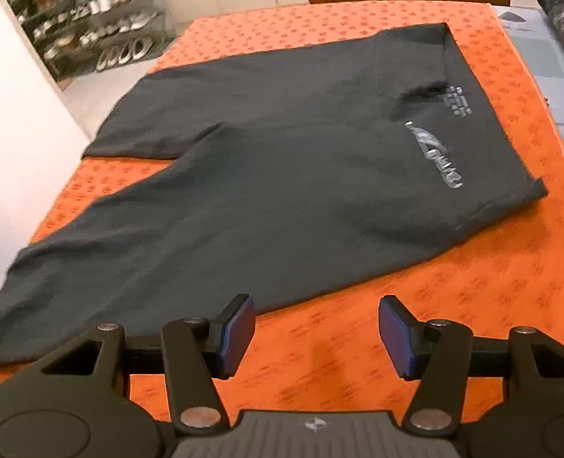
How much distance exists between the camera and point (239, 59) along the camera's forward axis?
51.4cm

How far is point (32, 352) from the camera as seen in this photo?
31.0cm

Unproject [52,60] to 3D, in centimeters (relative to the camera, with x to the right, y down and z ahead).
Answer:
(-195.5, -136.1, 264.4)

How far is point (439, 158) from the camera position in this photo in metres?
0.327

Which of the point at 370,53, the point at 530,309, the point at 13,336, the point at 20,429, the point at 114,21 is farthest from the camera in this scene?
the point at 114,21

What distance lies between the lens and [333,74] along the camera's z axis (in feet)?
1.437

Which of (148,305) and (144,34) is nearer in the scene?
(148,305)

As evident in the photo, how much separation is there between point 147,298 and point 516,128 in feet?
1.288

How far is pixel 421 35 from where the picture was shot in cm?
42.9

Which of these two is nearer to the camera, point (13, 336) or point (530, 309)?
point (530, 309)

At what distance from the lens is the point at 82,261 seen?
14.44 inches

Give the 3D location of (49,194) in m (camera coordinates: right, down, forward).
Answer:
(-0.949, -0.128, 1.386)

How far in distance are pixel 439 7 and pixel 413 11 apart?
0.045 m

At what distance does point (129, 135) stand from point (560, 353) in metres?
0.505

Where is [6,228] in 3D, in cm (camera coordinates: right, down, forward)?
(-101.8, 1.1, 117.9)

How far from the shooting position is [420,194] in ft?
1.016

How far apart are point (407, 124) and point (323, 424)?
35.0 centimetres

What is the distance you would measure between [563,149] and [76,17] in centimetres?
303.2

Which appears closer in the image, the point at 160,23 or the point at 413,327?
the point at 413,327

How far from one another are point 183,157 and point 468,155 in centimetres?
27.7

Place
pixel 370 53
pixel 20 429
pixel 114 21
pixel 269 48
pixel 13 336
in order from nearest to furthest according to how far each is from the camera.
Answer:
pixel 20 429
pixel 13 336
pixel 370 53
pixel 269 48
pixel 114 21

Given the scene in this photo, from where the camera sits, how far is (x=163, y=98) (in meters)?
0.498

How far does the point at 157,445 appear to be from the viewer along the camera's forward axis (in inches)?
1.98
